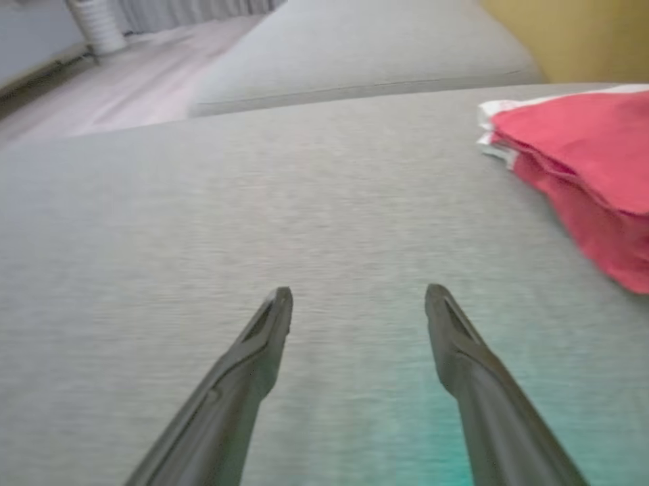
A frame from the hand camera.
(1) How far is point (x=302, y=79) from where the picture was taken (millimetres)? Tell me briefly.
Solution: Along the camera's viewing axis, point (x=302, y=79) is 510 millimetres out.
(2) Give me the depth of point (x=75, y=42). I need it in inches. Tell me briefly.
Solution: Point (x=75, y=42) appears at a camera distance of 96.7 inches.
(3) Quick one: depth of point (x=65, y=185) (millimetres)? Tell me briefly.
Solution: Point (x=65, y=185) appears at a camera distance of 268 millimetres.
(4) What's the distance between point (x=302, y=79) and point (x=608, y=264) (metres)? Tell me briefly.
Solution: The vector from point (x=302, y=79) to point (x=608, y=264) has a length of 0.478 metres.
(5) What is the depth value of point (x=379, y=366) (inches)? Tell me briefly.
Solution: Seen from the camera, point (x=379, y=366) lies at a depth of 4.8 inches.
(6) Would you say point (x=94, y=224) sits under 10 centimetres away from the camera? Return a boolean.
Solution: False
